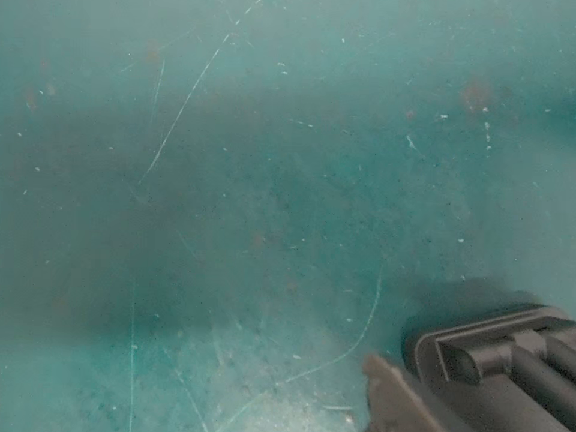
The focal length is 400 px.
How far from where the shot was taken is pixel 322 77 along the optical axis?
205mm

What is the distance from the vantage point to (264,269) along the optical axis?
0.186 m

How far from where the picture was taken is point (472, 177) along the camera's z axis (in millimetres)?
219

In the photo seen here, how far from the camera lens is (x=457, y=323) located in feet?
0.669

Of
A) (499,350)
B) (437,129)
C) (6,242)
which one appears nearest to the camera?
(6,242)

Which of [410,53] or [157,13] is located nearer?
[157,13]

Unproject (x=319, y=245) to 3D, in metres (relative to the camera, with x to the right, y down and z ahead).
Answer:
(0.012, 0.011, 0.194)

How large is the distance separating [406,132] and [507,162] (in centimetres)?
4.9

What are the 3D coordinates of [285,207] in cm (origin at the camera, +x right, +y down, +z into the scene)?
(-0.3, -0.4, 19.2)

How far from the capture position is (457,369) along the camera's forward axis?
18.5cm

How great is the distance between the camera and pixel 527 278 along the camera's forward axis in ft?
0.719

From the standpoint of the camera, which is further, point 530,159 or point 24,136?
point 530,159

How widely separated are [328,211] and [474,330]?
0.231ft

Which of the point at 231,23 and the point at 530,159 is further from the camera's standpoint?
the point at 530,159

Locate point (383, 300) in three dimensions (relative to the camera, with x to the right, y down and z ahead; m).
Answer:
(0.037, 0.032, 0.199)

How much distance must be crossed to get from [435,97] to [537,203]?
0.063 m

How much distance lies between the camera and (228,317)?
17.9cm

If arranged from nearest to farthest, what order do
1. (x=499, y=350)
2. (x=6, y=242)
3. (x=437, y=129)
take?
(x=6, y=242) → (x=499, y=350) → (x=437, y=129)

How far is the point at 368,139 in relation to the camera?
0.680ft

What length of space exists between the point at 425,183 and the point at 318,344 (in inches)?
3.36

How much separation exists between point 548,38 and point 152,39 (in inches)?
8.06

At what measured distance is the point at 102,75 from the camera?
174mm

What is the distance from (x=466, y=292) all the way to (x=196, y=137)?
13.5cm
